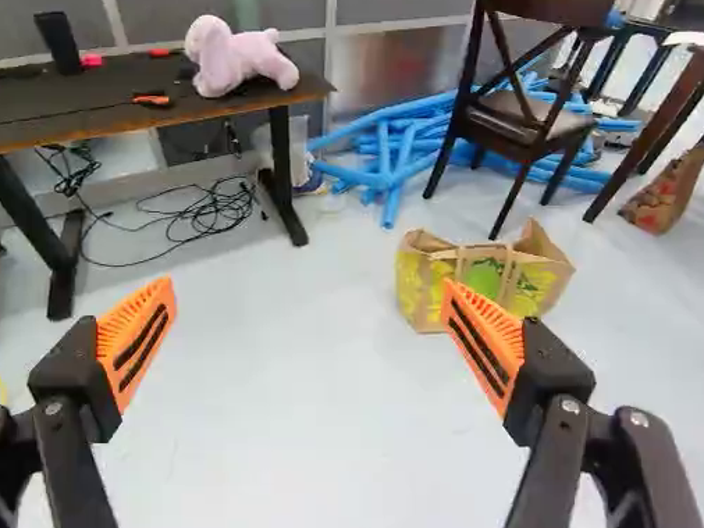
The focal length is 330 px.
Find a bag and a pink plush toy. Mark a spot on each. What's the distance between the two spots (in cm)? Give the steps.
Bag: at (523, 274), depth: about 101.6 cm
Pink plush toy: at (230, 59), depth: about 88.2 cm
Offset in the image plane: about 105.2 cm
Depth offset = 101.6 - 88.2 = 13.4 cm
Total distance = sqrt(offset in the image plane^2 + depth offset^2) = sqrt(105.2^2 + 13.4^2) = 106.0 cm
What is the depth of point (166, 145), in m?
1.510
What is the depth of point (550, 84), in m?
2.545
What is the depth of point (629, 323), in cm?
113.1
